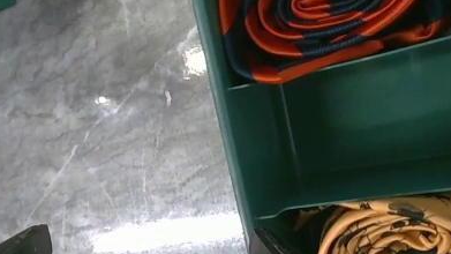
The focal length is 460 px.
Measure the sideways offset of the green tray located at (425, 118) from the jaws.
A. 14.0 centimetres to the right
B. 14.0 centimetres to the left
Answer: A.
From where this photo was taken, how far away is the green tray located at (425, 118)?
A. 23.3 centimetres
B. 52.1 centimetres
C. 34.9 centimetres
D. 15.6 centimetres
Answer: A.
